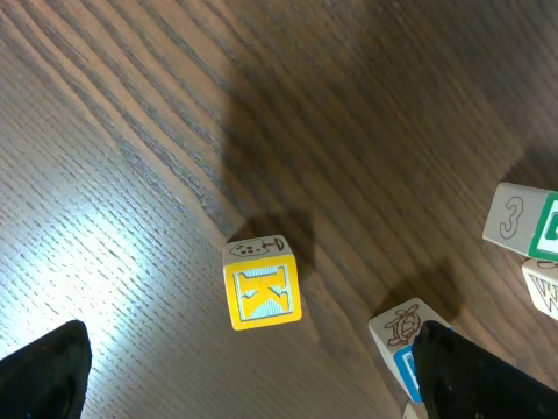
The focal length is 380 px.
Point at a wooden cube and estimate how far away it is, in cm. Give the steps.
Position in the image: (260, 272)
Edges: (255, 239), (267, 324)
Size in the image = √((267 − 255)² + (324 − 239)²) = 86 px
True size ≈ 3.7 cm
Depth = focal length × true size ÷ size in the image = 380 × 3.7 ÷ 86 = 16.3 cm
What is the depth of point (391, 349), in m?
0.170
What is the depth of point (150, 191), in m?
0.174
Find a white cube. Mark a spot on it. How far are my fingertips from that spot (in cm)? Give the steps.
Where the fingertips would meet: pixel (245, 343), depth ≈ 9.5 cm
White cube: pixel (544, 222), depth ≈ 16.0 cm
Ahead = object depth − fingertip depth = 16.0 − 9.5 = 6.5 cm
Right of the fingertips ≈ 12.7 cm
Down from the fingertips ≈ -2.8 cm
Distance = √(ahead² + right² + down²) = √(6.5² + 12.7² + (-2.8)²) = 14.5 cm
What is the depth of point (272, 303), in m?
0.157
